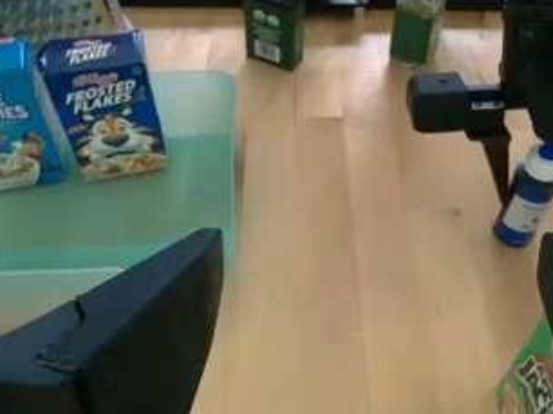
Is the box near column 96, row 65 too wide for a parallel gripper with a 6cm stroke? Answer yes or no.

yes

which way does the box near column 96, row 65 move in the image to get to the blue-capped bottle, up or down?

down

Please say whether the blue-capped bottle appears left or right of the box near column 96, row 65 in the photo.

right

